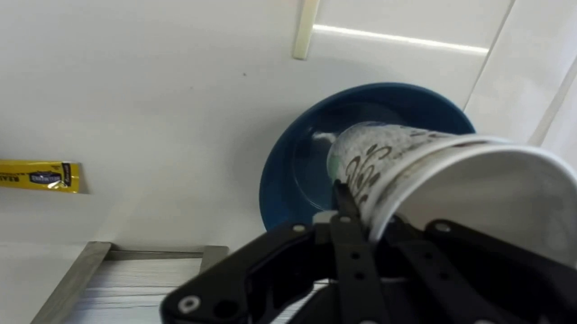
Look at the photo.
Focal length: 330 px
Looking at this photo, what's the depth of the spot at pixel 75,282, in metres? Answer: About 0.283 metres
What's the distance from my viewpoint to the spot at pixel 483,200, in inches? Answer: About 6.7 inches
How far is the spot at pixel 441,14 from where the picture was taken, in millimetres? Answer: About 262 millimetres
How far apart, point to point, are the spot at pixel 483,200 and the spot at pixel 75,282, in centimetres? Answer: About 31.6 centimetres
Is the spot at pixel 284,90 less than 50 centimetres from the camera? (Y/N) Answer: Y
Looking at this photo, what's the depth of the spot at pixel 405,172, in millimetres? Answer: About 130 millimetres
